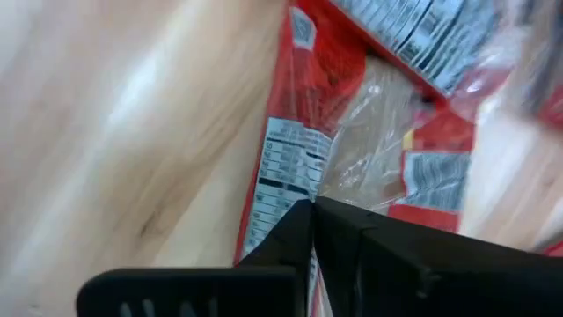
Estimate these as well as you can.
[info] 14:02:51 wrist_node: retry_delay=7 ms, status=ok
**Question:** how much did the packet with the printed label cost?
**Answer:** can't tell from the photo

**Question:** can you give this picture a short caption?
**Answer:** red and clear packets on a pale wooden surface

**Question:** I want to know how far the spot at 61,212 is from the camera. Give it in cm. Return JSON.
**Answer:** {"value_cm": 11.0}

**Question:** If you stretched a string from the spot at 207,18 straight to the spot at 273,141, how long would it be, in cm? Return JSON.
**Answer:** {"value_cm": 5.7}

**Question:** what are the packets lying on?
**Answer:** a pale, wood-look surface

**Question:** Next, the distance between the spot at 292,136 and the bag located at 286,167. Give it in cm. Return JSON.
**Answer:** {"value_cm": 1.3}

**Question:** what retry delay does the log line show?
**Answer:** the log line shows a retry delay of 7 ms.

